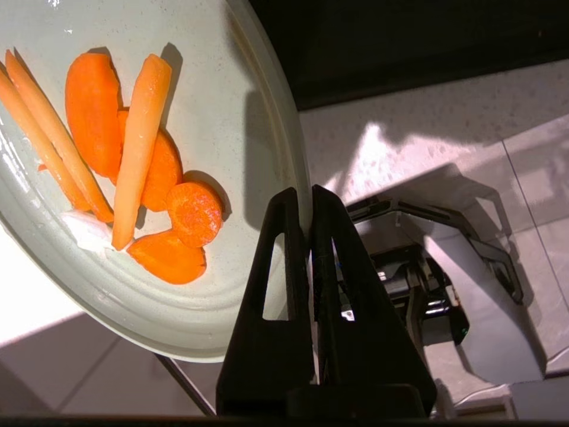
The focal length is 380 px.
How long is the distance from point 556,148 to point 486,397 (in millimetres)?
840

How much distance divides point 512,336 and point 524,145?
0.481 m

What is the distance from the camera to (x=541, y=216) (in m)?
1.062

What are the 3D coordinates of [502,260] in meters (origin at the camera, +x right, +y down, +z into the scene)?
(0.541, 0.117, 0.957)

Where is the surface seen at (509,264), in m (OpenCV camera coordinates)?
(0.566, 0.129, 0.969)

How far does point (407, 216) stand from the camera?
88.1 centimetres

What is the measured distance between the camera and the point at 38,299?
373mm

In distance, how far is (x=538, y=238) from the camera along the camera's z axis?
1.093 m

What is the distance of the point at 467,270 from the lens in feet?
2.941

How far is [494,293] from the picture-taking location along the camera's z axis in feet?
2.993

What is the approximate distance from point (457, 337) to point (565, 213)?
17.58 inches

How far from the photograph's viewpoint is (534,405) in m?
1.289

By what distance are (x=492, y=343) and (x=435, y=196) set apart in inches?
16.19

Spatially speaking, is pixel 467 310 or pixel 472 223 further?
pixel 472 223

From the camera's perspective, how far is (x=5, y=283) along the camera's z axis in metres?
0.377
